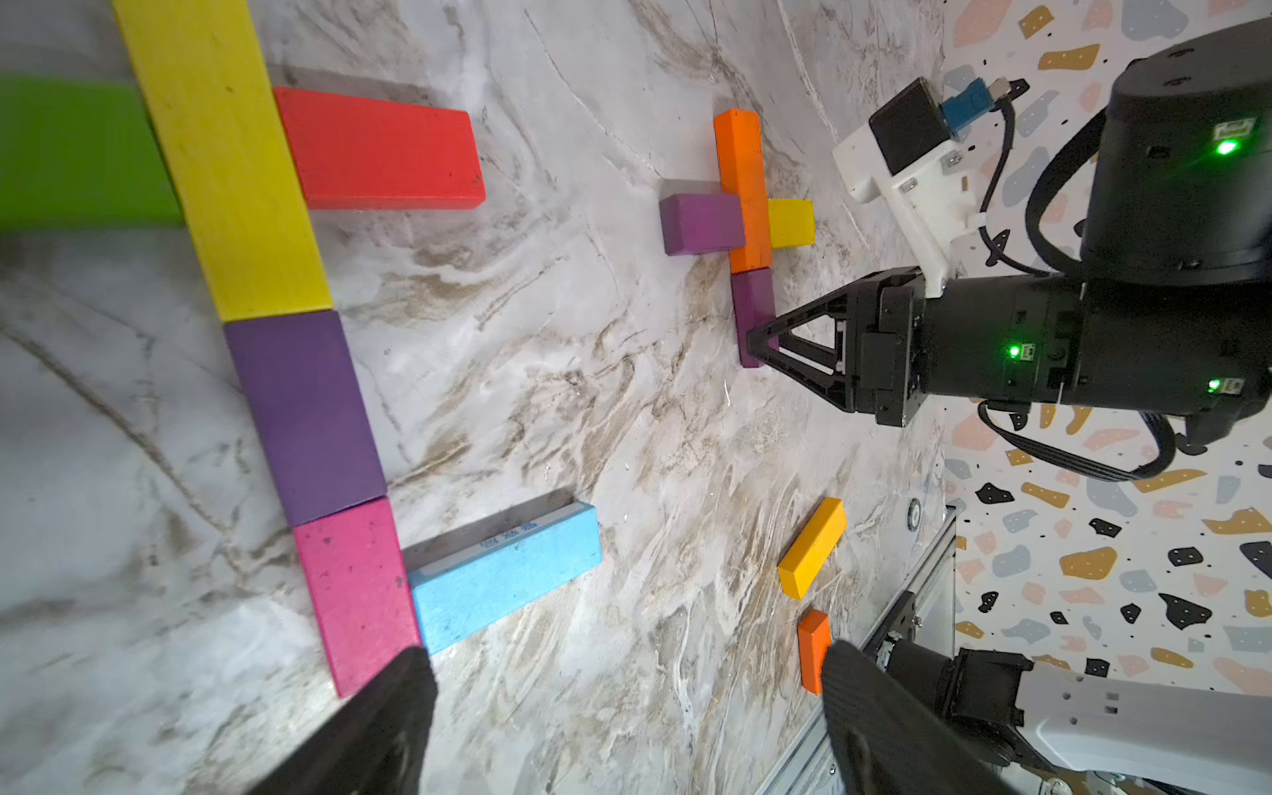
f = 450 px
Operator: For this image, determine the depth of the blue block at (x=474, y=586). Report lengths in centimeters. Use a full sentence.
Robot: The camera is separated from the blue block at (x=474, y=586) by 18.0 centimeters.
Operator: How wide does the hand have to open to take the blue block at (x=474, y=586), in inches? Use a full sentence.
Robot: To grasp the blue block at (x=474, y=586), the gripper must open about 1.2 inches.
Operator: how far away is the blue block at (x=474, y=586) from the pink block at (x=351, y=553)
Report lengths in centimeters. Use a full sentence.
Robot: A straight line from the pink block at (x=351, y=553) to the blue block at (x=474, y=586) would be 4.8 centimeters long.
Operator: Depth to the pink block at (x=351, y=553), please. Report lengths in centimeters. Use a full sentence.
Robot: Looking through the camera, the pink block at (x=351, y=553) is about 15.0 centimeters away.
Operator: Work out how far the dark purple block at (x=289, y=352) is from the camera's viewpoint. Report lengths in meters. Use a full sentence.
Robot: Relative to the camera, the dark purple block at (x=289, y=352) sits at a depth of 0.136 meters.
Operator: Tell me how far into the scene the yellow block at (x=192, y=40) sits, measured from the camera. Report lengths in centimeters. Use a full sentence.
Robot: In this image, the depth of the yellow block at (x=192, y=40) is roughly 11.9 centimeters.
